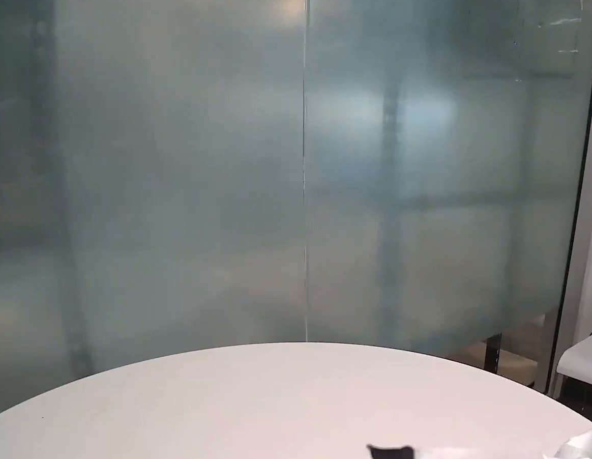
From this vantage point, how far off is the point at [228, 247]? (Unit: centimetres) Roughly 102.8cm
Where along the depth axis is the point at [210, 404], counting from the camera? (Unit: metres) Roughly 0.724m
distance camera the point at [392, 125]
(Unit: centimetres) Roughly 121.5cm
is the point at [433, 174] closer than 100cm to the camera No
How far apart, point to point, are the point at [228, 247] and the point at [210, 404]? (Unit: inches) Roughly 14.8in
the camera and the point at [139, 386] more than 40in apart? No
